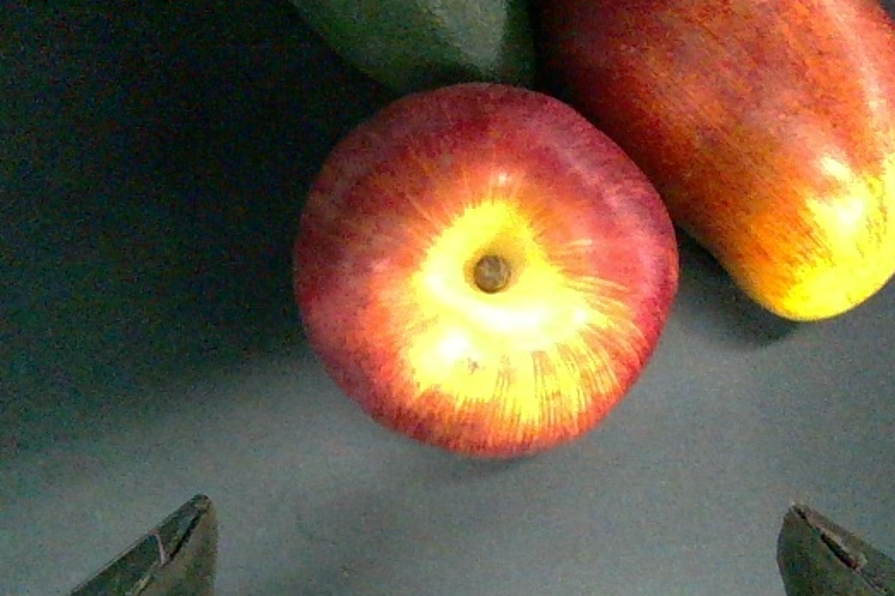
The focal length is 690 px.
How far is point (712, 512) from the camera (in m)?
0.192
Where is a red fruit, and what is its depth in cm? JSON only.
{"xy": [750, 108], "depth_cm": 14.3}
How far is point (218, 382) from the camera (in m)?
0.193
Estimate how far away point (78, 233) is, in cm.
19.3
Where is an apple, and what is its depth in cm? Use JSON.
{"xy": [487, 269], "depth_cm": 13.1}
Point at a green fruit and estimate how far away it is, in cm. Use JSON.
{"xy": [408, 5], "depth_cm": 15.5}
